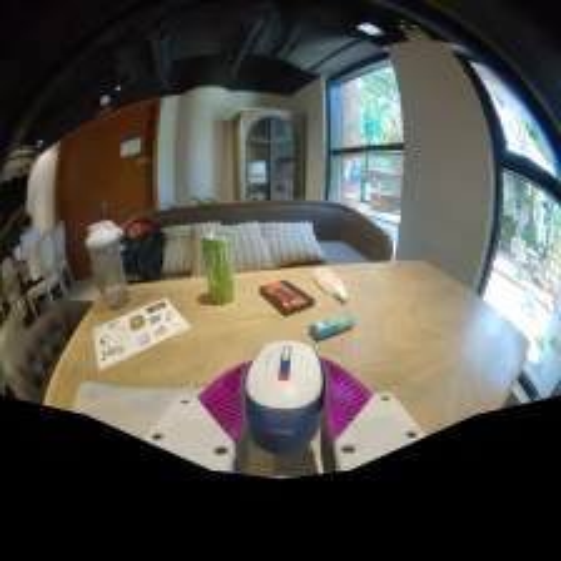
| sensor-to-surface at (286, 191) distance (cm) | 273.9 |
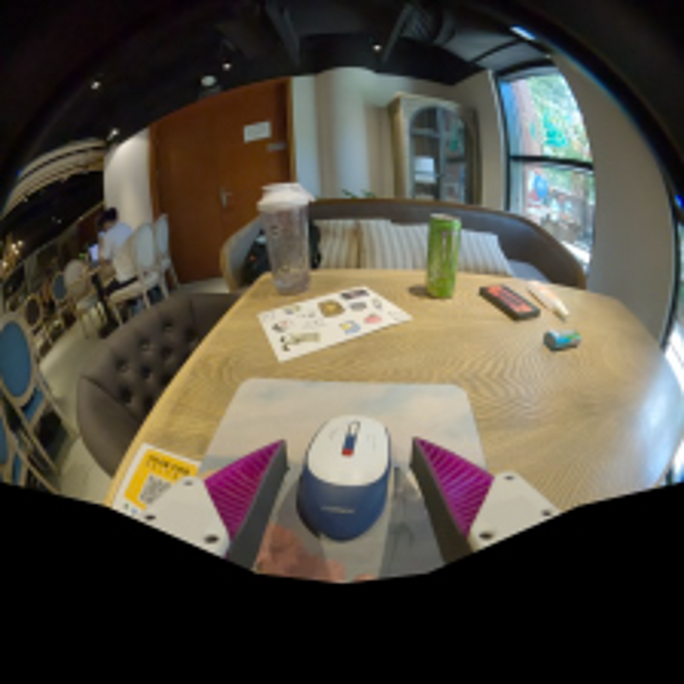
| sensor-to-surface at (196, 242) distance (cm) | 283.9 |
